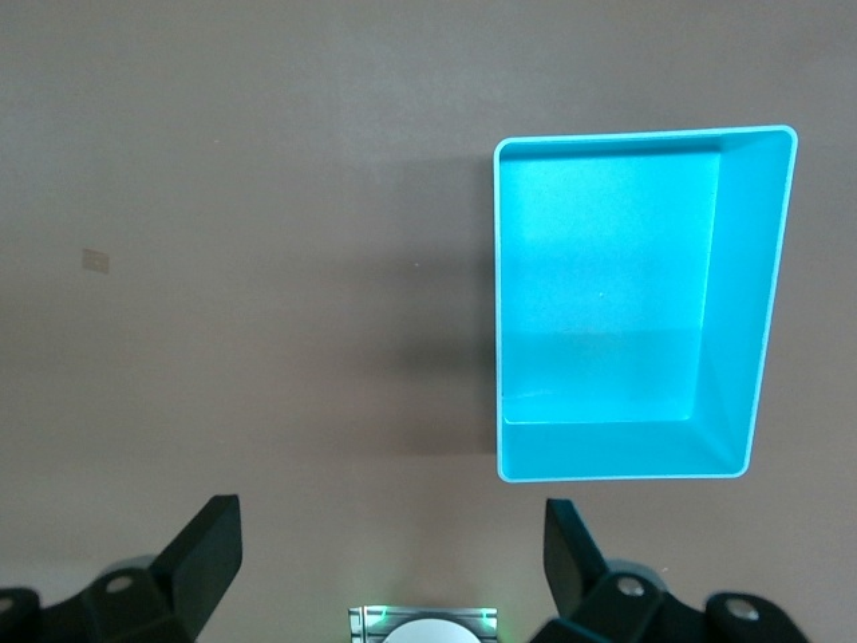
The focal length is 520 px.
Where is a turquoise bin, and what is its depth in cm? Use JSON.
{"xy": [638, 241], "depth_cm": 53.4}
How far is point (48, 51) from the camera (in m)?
0.508
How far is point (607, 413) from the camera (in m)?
0.590
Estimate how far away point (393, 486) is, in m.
0.632
